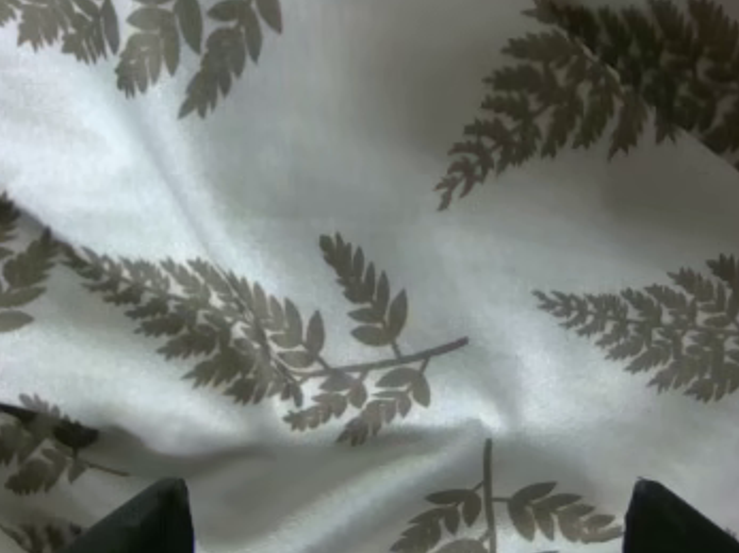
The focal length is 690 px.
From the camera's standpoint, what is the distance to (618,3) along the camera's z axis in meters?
0.15

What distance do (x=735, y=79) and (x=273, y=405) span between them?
0.437 feet

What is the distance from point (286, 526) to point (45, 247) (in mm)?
89

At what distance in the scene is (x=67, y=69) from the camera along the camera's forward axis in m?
0.15

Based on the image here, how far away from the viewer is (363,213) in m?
0.16

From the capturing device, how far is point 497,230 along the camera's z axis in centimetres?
15.4

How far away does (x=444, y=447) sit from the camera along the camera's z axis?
0.17 m

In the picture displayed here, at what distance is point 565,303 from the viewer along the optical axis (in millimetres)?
157

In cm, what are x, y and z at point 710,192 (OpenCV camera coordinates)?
(7.7, -1.9, 15.2)

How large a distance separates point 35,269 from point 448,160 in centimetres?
10.0

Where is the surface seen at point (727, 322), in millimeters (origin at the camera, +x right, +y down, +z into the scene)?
(86, 11, 161)

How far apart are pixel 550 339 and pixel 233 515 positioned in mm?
90

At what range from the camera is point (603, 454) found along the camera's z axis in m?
0.17

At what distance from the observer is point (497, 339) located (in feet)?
0.53

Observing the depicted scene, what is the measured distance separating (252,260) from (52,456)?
0.236 feet

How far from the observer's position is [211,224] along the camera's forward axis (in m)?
0.15

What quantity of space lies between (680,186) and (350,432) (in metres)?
0.10

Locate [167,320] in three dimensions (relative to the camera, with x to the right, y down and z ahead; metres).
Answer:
(-0.048, 0.011, 0.168)
